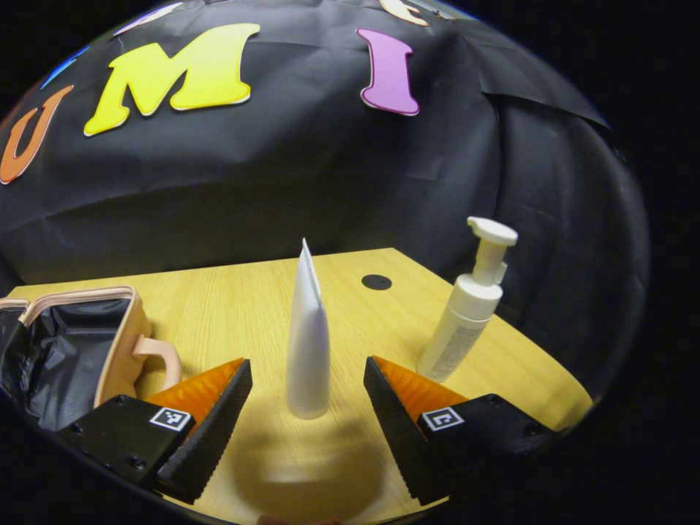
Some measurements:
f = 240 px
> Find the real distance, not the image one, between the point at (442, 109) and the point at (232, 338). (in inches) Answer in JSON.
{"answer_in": 25.9}
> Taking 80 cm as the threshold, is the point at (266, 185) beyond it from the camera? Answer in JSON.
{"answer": false}
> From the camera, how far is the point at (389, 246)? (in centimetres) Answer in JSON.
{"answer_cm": 54.3}
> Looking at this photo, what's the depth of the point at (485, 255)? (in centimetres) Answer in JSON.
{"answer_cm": 15.2}
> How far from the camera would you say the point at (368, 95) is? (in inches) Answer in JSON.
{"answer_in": 13.3}
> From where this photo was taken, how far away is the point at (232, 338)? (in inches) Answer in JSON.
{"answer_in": 9.3}
